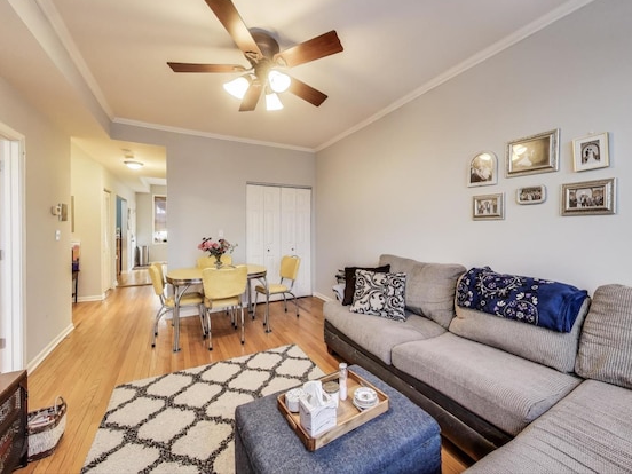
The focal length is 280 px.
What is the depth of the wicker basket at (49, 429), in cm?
158.6
